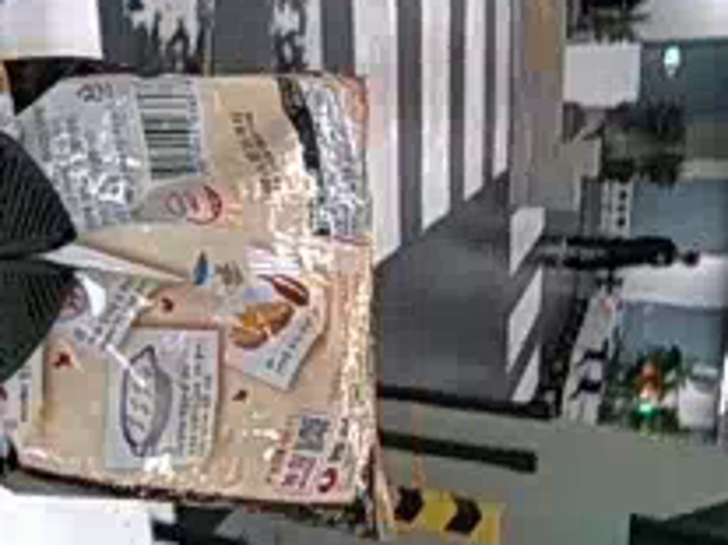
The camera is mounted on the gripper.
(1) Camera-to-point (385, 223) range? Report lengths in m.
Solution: 3.57 m.
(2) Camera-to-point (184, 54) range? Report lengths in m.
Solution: 1.99 m.
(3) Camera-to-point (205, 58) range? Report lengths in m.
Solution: 2.09 m.
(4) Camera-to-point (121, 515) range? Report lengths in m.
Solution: 0.68 m.
